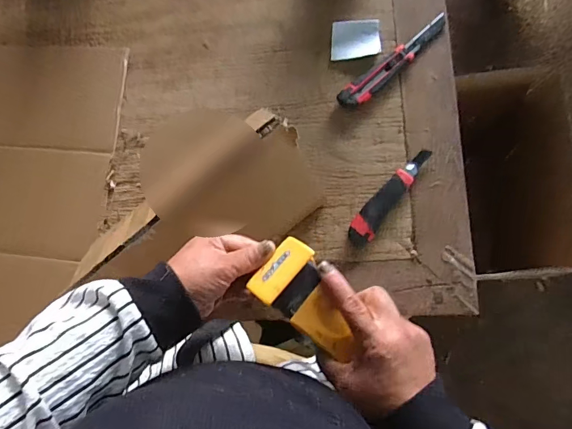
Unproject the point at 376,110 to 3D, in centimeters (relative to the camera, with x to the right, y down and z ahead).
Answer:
(14.5, -16.9, 67.2)

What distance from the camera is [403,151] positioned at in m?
0.66

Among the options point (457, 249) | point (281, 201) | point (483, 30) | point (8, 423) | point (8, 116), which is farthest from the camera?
point (483, 30)

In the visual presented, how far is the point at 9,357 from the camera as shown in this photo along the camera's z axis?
0.925ft

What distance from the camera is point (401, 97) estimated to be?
2.209ft

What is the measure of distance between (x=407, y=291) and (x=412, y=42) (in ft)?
1.30

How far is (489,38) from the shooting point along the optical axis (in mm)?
1231

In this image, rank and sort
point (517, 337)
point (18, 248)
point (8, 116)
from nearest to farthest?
point (8, 116) → point (18, 248) → point (517, 337)

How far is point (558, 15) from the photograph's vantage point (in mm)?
1275

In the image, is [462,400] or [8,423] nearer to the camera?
[8,423]

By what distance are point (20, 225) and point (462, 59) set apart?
1.30 m

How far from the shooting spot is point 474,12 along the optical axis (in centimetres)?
126.2

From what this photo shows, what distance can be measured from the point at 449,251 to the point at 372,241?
0.388ft

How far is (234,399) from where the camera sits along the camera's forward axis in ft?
0.85

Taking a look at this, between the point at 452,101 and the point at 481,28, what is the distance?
2.539 ft

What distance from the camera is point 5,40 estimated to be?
30.41 inches

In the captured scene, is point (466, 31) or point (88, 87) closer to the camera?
point (88, 87)

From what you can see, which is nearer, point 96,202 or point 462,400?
point 96,202

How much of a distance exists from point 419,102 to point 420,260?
251 millimetres

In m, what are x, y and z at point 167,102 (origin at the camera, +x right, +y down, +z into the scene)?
(-0.210, -0.197, 0.707)

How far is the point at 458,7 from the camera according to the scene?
1.31 meters

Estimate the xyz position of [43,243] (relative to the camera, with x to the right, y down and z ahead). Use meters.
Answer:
(-0.498, 0.059, 0.802)

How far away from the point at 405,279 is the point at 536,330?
1.01m
